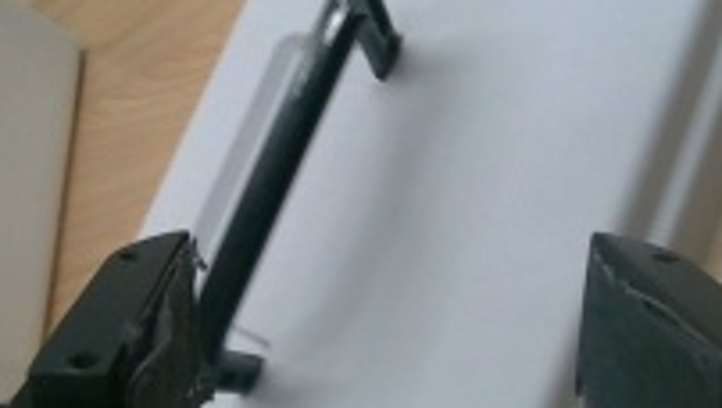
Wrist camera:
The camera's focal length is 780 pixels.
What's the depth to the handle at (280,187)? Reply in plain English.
0.180 m.

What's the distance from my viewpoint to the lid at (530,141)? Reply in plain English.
Estimated at 0.183 m.

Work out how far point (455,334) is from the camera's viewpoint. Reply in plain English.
Close to 0.175 m.

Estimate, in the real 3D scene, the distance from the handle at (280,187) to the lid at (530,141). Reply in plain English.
Straight line: 0.059 m.

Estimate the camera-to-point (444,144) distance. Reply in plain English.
The camera is 0.199 m from point (444,144).

